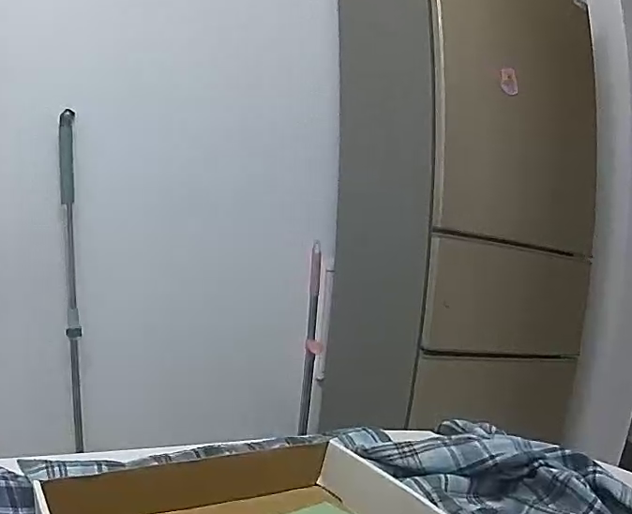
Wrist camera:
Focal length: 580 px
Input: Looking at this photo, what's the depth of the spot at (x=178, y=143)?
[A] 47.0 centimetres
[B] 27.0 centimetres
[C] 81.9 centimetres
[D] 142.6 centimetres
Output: [D] 142.6 centimetres
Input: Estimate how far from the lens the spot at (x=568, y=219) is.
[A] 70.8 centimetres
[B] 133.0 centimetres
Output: [B] 133.0 centimetres
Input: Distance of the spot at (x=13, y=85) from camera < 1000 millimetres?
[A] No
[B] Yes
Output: [A] No
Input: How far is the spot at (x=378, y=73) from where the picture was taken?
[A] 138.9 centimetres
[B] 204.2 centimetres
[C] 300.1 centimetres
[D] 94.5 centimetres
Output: [A] 138.9 centimetres
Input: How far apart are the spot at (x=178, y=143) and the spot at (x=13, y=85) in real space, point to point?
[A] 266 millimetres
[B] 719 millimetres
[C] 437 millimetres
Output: [C] 437 millimetres
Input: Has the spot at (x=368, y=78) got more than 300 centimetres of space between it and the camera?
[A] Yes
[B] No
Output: [B] No
